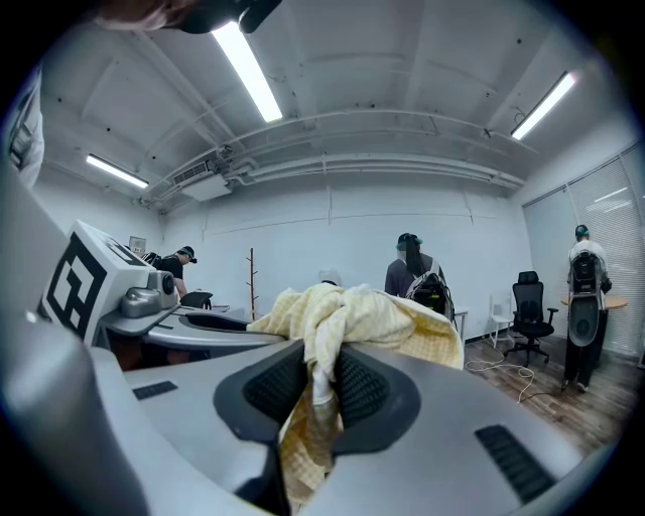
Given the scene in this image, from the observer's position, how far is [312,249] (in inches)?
87.01

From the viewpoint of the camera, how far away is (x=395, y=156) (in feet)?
5.33

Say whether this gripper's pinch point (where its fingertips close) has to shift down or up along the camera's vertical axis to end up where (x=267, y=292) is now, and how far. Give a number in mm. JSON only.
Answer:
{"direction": "down", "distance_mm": 431}

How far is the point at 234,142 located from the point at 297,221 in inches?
67.04

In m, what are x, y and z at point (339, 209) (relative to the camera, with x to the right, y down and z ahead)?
(0.239, -0.788, 2.222)

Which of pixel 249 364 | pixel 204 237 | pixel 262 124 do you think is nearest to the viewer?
pixel 249 364

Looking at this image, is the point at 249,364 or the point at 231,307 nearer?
the point at 249,364

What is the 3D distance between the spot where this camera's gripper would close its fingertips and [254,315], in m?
2.41

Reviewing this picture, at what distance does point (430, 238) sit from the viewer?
6.518 ft

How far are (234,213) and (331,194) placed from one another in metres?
1.77

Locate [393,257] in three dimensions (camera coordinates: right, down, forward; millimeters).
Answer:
(997, -53, 2045)

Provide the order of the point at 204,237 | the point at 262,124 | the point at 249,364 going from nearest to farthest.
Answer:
the point at 249,364 → the point at 262,124 → the point at 204,237

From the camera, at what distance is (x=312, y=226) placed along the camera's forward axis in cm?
224.7

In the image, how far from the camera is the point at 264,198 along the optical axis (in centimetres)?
241.8

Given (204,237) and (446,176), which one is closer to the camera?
(446,176)

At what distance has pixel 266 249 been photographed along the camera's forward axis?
2.31m

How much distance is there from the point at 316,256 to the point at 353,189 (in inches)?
46.73

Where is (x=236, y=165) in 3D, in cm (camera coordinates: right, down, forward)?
(-135.1, -148.5, 195.0)

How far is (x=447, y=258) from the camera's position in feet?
6.28

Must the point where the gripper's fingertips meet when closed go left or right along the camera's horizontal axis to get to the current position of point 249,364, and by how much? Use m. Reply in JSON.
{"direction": "left", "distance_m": 0.038}

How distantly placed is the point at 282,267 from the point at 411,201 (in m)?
2.25

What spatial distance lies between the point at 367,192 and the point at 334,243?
0.96 metres

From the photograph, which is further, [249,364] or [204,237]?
[204,237]

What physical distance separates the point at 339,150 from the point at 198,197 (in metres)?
2.71

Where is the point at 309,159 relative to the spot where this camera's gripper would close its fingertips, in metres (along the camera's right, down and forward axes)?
(-0.164, -1.350, 1.622)

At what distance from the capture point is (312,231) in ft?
7.34

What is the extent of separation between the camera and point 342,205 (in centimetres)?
222.2
